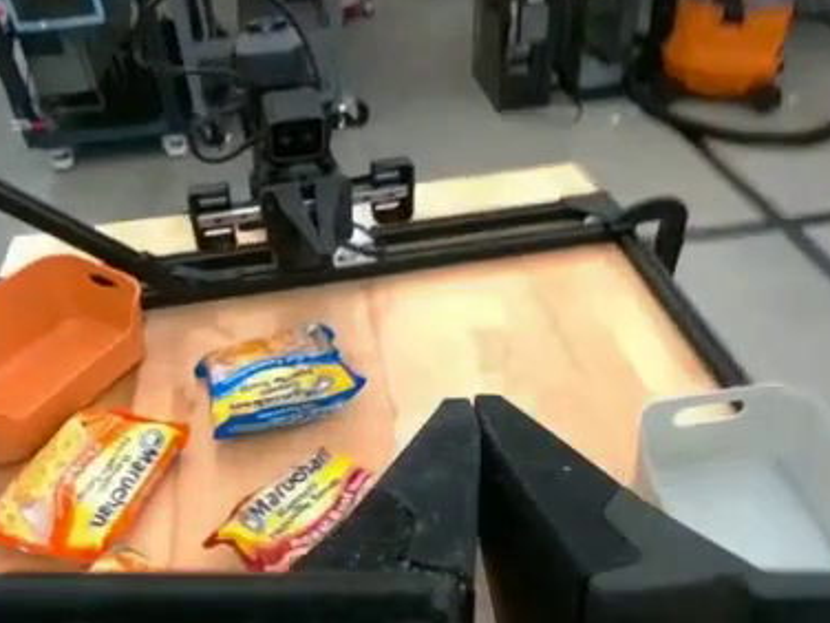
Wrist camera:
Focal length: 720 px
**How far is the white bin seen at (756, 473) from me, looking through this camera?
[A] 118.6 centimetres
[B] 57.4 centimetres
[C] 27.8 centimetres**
B

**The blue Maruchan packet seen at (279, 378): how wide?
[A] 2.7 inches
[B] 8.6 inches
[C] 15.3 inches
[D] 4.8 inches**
D

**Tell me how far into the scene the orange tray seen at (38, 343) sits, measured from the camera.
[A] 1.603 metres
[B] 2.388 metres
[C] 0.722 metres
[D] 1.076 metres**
C

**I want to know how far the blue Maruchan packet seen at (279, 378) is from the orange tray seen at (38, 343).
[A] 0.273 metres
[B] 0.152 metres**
A

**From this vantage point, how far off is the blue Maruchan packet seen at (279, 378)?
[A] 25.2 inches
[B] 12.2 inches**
A

